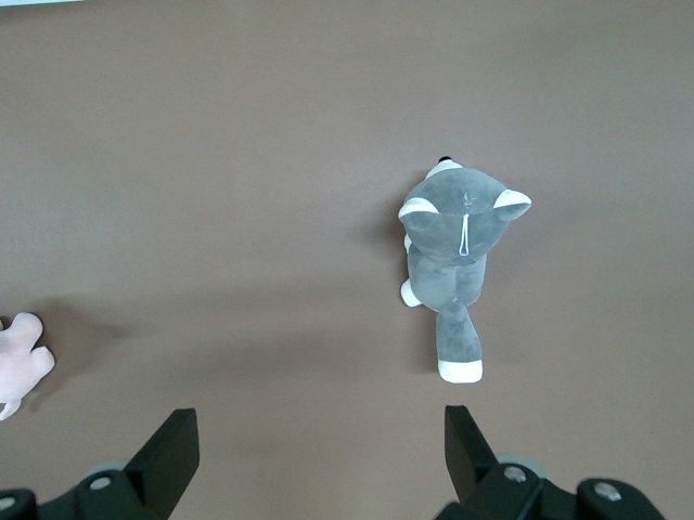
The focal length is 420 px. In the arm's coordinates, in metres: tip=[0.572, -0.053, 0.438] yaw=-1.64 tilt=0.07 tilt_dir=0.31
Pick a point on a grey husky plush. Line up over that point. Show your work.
Grey husky plush: at (455, 265)
Where the gripper would land: (347, 286)
Offset right in the picture ≈ 0.131 m
Offset up in the picture ≈ 0.034 m
Picture right, in the arm's axes = (cos(yaw), sin(yaw)) = (cos(-1.64), sin(-1.64)) = (-0.069, -0.998)
Picture up, in the arm's axes = (-sin(yaw), cos(yaw)) = (0.998, -0.069)
Move = offset right × picture right + offset up × picture up = 0.131 × (-0.069, -0.998) + 0.034 × (0.998, -0.069) = (0.025, -0.133) m
Goal = tip + move = (0.572, -0.053) + (0.025, -0.133) = (0.597, -0.186) m
Distance to move = √(0.025² + (-0.133)²) = 0.135 m
Lined up before moving (within 0.02 m)? 0.135 ≥ 0.02, so no
